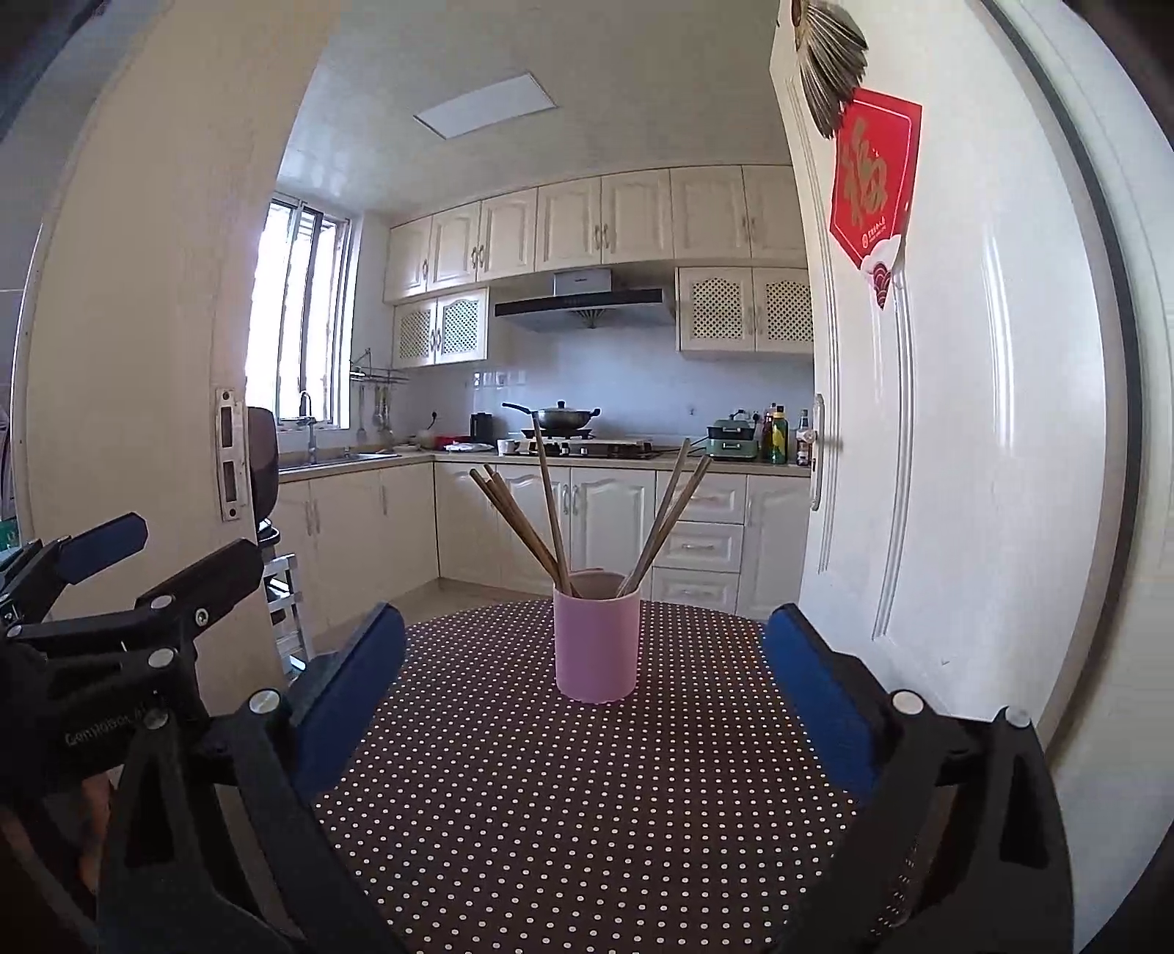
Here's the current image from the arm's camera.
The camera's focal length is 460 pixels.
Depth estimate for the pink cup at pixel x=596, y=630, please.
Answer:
From the lens, the pink cup at pixel x=596, y=630 is about 369 mm away.
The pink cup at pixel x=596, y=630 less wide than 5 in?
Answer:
Yes
